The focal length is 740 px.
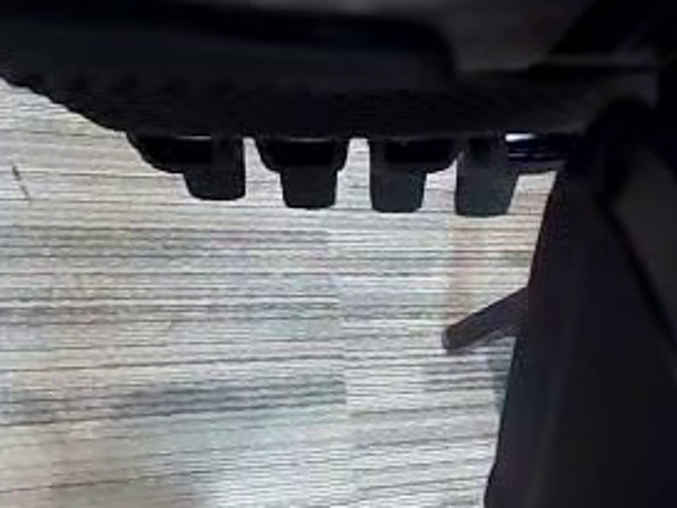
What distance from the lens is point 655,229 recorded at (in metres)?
0.048

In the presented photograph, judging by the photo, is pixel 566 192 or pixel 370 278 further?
pixel 370 278

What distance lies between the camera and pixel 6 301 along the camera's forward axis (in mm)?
540

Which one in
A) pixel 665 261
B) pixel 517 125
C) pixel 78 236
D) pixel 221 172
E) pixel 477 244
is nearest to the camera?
pixel 665 261

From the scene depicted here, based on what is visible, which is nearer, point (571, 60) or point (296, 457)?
point (571, 60)

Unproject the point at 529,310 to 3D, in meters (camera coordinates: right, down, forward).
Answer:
(0.018, 0.005, 0.067)

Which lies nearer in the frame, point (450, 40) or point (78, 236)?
point (450, 40)

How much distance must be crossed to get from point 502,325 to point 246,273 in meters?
0.209

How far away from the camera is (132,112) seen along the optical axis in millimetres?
78

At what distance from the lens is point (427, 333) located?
2.093 ft

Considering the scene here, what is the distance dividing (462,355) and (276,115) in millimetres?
585

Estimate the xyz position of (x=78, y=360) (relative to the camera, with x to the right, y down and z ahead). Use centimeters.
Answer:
(-19.0, 7.8, 54.6)

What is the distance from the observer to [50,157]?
570mm

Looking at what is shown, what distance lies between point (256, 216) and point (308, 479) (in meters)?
0.214

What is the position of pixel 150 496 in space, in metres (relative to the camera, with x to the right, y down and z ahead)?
(-0.137, 0.176, 0.543)

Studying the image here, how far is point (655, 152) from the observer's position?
51 mm

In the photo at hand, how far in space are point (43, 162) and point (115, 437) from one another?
0.702 ft

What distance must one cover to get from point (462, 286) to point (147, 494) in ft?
1.021

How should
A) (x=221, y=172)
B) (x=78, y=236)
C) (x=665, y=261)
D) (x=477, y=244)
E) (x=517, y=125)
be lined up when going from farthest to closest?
(x=477, y=244)
(x=78, y=236)
(x=221, y=172)
(x=517, y=125)
(x=665, y=261)

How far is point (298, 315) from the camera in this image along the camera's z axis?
1.986 ft

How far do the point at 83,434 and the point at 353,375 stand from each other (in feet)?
0.689

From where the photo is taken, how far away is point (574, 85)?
60 millimetres

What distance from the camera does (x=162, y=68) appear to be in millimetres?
64
